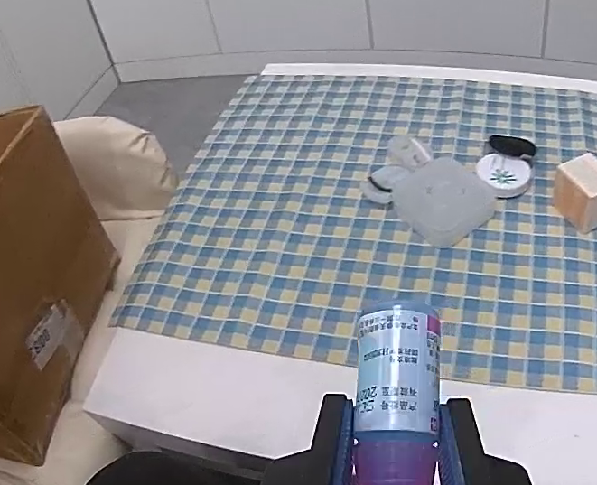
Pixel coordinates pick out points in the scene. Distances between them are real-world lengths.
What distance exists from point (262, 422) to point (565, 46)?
1302 mm

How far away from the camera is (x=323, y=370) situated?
45.1cm

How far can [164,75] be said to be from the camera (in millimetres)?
1779

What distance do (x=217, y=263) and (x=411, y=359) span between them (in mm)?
447

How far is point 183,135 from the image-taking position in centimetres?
153.1

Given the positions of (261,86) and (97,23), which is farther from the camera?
(97,23)

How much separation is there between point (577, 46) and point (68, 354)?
136.2 centimetres

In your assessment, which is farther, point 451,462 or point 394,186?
point 394,186

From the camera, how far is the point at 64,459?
0.492 meters

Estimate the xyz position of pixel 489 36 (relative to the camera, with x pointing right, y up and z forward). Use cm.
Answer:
(48.3, 55.0, 134.7)

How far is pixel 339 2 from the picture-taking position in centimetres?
140.9

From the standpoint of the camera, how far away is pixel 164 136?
5.083 feet

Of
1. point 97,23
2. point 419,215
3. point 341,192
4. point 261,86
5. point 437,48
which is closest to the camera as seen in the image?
point 419,215

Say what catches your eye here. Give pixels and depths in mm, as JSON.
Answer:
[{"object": "round white tin", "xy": [504, 176], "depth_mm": 534}, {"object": "white low table", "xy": [567, 452], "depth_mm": 361}, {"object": "tan cube", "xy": [587, 191], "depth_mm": 456}, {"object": "light blue label", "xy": [396, 388], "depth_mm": 114}, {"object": "blue checked cloth", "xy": [296, 262], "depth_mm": 532}, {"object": "grey square lid", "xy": [445, 208], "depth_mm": 507}]

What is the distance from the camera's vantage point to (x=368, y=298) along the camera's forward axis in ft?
1.605

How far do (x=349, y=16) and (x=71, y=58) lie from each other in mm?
866

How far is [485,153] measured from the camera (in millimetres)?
585

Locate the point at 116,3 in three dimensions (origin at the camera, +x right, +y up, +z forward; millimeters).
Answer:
(-595, 752, 1599)
